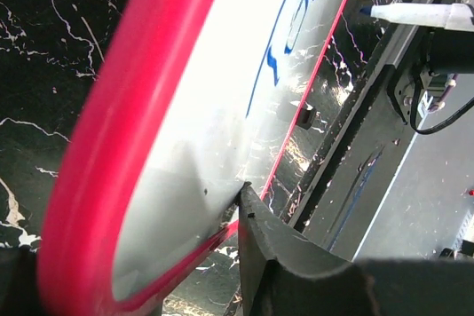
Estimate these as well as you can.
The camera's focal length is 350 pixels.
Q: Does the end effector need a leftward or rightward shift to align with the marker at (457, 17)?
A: right
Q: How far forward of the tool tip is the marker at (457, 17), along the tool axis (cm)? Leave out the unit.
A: 4.5
